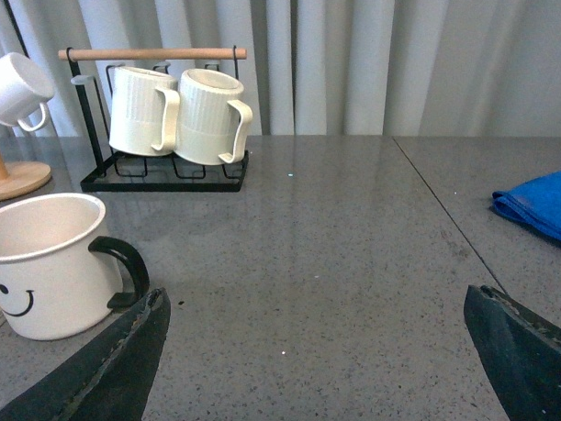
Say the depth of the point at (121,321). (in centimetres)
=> 8.1cm
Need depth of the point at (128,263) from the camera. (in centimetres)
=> 27.6cm
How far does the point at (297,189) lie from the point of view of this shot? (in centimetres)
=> 50.4cm
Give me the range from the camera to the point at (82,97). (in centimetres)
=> 45.0cm
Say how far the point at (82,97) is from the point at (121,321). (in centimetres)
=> 45.7cm
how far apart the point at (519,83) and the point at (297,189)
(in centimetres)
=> 48.9cm
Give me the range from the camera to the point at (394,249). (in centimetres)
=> 38.1cm
